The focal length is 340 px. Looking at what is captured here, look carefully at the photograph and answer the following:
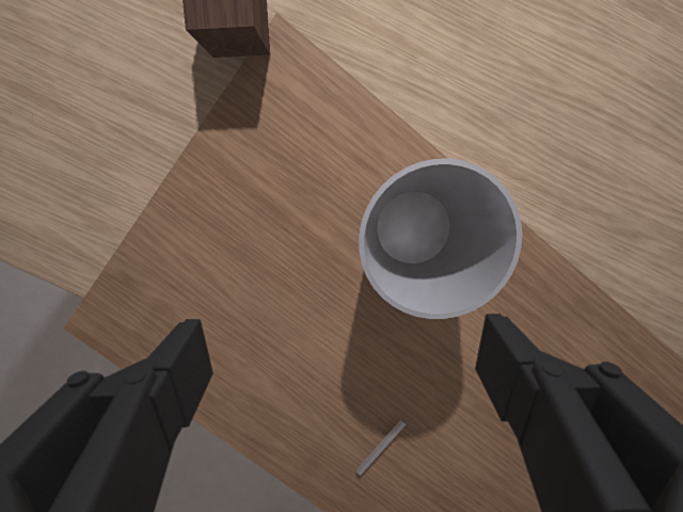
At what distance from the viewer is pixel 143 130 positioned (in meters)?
0.27

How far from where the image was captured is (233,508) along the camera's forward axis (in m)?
1.34

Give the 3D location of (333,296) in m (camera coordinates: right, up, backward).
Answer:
(-0.007, -0.034, -0.286)

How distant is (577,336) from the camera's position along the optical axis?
0.29 m

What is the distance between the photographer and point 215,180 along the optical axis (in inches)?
10.70

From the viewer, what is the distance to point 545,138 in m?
0.26

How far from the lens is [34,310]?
3.997 feet

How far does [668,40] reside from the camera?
0.24m

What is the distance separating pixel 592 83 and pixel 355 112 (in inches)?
7.03

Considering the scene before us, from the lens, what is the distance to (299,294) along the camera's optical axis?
287mm

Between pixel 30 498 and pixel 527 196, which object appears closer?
pixel 30 498

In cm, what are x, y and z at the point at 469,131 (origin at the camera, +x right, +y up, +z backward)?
(9.9, 9.6, -26.1)

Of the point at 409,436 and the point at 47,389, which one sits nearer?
the point at 409,436

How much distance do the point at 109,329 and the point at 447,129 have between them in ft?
1.09

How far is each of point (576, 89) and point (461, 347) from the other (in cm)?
22.1

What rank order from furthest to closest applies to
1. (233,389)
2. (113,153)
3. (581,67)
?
(233,389), (113,153), (581,67)
